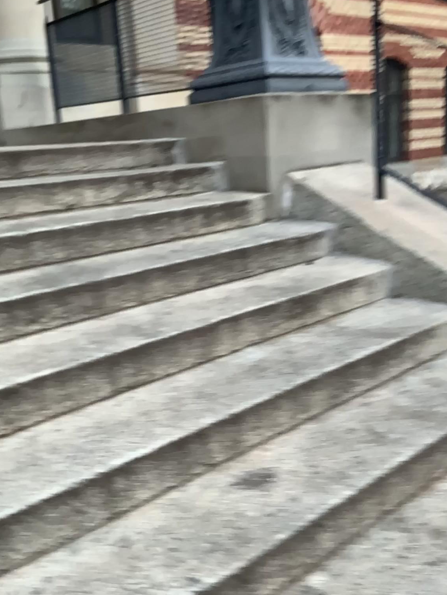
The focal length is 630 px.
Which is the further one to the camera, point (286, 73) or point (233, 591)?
point (286, 73)

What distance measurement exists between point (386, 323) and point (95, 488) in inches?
49.1

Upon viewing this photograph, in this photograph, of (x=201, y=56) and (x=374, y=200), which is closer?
(x=374, y=200)

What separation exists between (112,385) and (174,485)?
366mm

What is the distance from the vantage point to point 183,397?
1.81 meters

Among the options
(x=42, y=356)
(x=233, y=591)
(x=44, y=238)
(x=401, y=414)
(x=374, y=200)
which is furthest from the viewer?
(x=374, y=200)

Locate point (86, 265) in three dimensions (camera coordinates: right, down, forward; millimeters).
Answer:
(-477, -113, 2195)

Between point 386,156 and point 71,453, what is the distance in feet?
6.71

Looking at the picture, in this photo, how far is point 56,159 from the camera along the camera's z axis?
2.89 m

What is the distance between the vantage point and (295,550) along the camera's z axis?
152 centimetres

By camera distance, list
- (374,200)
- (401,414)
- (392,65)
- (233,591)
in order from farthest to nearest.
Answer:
1. (374,200)
2. (392,65)
3. (401,414)
4. (233,591)

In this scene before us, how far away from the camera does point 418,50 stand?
8.74 ft

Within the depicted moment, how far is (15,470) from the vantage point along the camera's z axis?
147cm

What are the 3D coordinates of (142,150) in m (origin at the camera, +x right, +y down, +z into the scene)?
(-0.41, -0.74, 3.15)

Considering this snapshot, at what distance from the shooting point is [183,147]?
130 inches

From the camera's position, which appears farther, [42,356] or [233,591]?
[42,356]

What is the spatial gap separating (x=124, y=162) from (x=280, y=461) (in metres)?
1.82

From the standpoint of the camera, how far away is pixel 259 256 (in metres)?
2.61

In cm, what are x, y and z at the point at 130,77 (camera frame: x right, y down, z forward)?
(-65, -153, 431)

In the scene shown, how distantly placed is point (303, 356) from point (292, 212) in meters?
1.07

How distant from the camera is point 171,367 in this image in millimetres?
1923

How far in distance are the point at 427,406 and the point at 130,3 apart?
354 centimetres

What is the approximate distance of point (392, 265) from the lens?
2591mm
